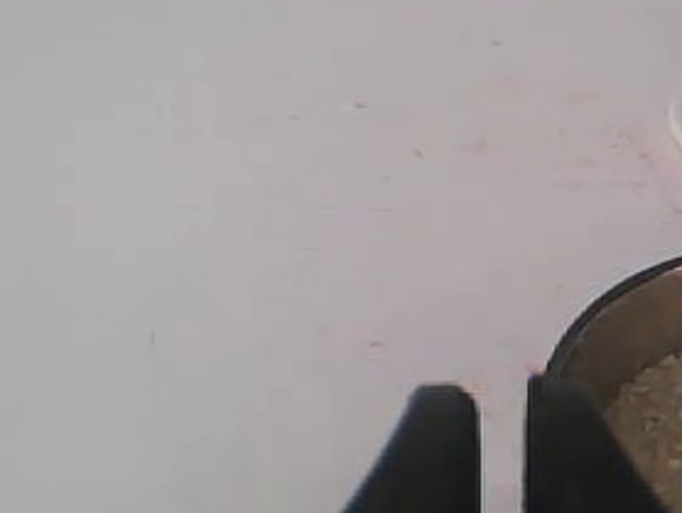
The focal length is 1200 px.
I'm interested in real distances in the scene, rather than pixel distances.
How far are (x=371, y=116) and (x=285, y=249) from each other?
0.086m

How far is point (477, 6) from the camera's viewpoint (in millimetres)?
570

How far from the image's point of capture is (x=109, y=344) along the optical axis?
41.7cm

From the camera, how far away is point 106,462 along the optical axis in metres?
0.382

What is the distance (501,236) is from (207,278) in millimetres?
108

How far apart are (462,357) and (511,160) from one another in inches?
4.24

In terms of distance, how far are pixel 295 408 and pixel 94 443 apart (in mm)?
61

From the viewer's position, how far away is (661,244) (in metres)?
0.445

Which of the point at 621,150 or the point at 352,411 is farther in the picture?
the point at 621,150

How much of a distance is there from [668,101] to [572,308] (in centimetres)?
13.9

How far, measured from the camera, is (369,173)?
47.8 centimetres

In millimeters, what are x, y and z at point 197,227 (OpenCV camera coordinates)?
(-53, -11, 458)

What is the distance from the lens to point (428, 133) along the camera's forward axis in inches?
19.54

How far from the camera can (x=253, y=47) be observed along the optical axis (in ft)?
1.785

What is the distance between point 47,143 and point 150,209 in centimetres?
6.1

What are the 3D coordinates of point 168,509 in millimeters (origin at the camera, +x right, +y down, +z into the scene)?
(-49, 73, 369)

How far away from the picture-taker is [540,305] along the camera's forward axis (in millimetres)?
423

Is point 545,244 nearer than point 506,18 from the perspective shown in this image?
Yes

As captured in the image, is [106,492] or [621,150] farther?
[621,150]

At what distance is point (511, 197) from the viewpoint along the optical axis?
1.528ft

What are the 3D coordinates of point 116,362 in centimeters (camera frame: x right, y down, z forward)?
(-7.2, 3.4, 41.1)
